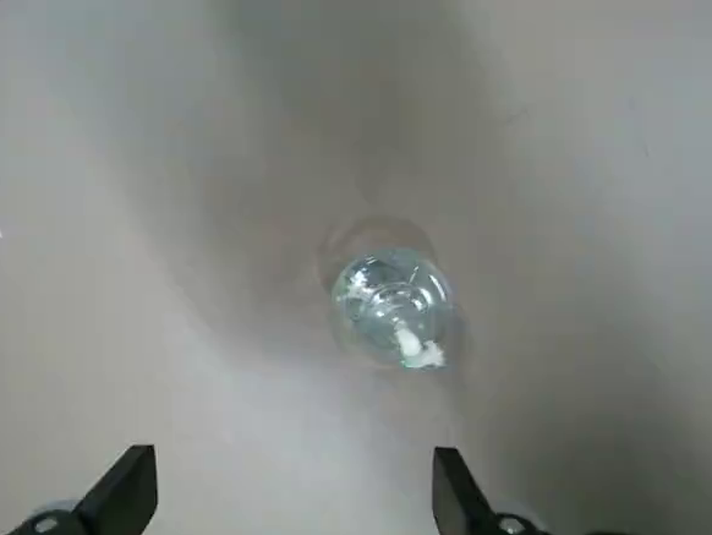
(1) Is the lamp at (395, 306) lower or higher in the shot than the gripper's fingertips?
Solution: In the shot, the lamp at (395, 306) appears higher than the gripper's fingertips.
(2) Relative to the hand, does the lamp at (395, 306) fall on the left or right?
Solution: For the lamp at (395, 306), it's right.
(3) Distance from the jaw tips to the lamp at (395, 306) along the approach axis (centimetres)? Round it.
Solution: Roughly 19 centimetres ahead of the tips.
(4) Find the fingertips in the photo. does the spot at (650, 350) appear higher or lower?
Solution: In the photo, the spot at (650, 350) appears higher than the fingertips.
